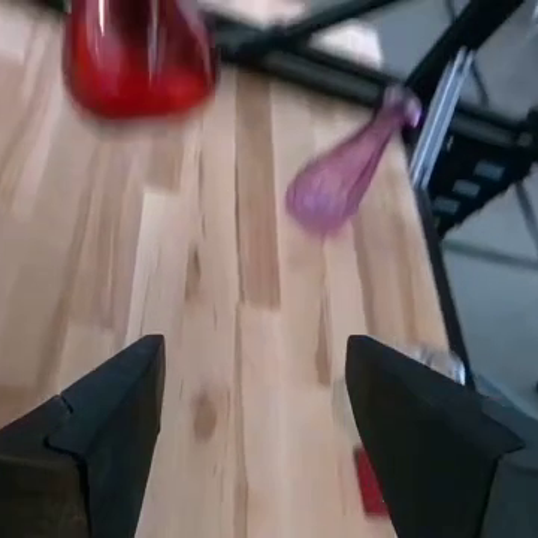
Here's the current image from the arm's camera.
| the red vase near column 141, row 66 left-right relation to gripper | left |
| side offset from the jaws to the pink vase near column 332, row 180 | right: 9.8 centimeters |
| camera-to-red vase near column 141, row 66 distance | 18.4 centimeters |
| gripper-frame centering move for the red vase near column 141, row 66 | left: 4.0 centimeters, up: 6.7 centimeters |
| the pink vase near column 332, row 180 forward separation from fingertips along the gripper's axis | 36.9 centimeters |
